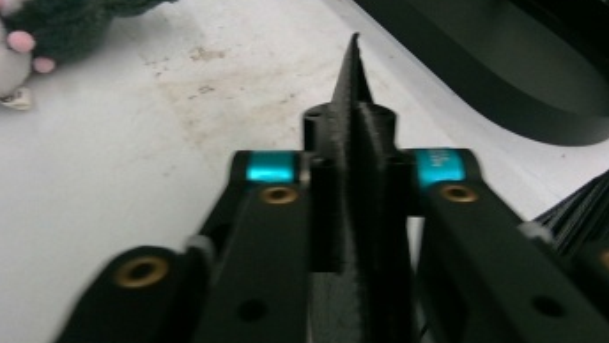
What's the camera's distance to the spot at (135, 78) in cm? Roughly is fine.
23cm.
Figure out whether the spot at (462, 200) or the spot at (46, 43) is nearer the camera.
The spot at (462, 200).
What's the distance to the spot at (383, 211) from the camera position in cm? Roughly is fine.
8cm.
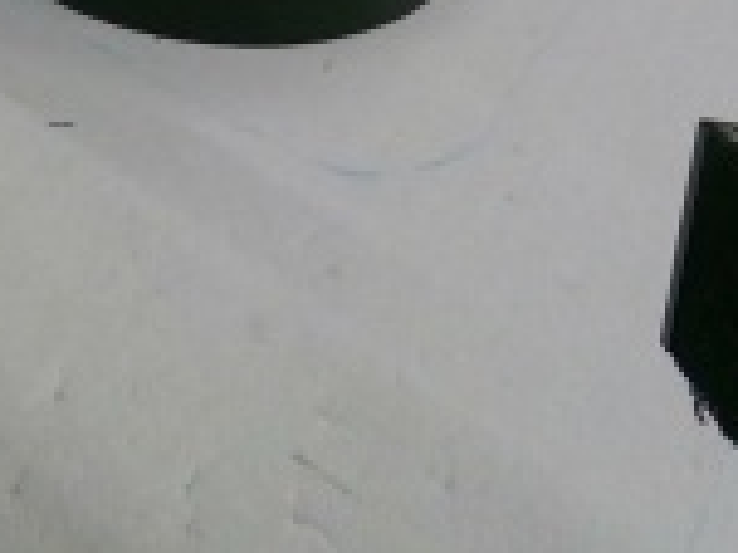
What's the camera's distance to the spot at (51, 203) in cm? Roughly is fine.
21cm.
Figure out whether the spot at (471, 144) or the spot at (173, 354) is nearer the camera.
The spot at (173, 354).
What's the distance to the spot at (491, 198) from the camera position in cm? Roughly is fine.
24cm.
